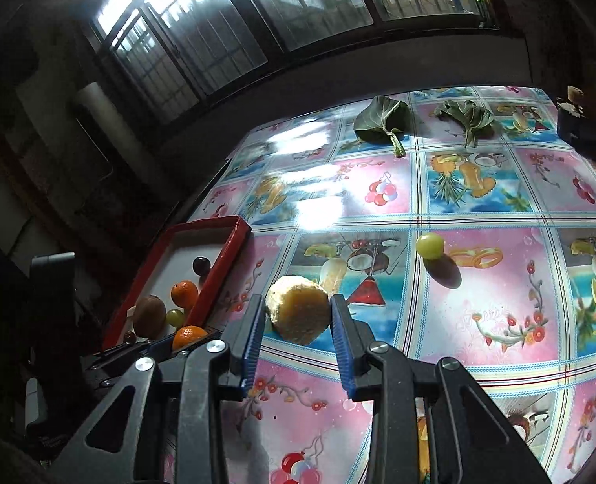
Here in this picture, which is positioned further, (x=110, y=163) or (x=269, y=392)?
(x=110, y=163)

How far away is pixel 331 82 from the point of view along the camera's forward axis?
39.69 inches

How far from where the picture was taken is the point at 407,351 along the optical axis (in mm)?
149

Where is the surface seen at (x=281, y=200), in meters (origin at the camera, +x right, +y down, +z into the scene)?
(-0.024, -0.061, 0.350)

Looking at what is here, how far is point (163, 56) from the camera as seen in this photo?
1.197 metres

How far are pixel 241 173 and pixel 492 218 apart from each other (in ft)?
1.511

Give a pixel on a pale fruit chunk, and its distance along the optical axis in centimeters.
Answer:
[297,311], 10.6 centimeters

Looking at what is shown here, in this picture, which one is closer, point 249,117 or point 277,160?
point 277,160

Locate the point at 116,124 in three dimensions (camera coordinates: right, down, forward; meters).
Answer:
(-1.389, -0.906, 1.301)

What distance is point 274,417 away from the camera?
153mm

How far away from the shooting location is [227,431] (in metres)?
0.155

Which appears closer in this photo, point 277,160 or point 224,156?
point 277,160

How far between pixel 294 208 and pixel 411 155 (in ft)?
0.585

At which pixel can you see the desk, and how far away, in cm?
(475,328), 13.2 cm

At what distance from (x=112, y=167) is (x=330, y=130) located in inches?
69.01

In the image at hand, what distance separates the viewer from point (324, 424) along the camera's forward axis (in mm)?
137

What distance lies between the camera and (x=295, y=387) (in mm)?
166

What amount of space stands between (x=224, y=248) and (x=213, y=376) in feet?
0.744

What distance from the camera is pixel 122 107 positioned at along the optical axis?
1.337m
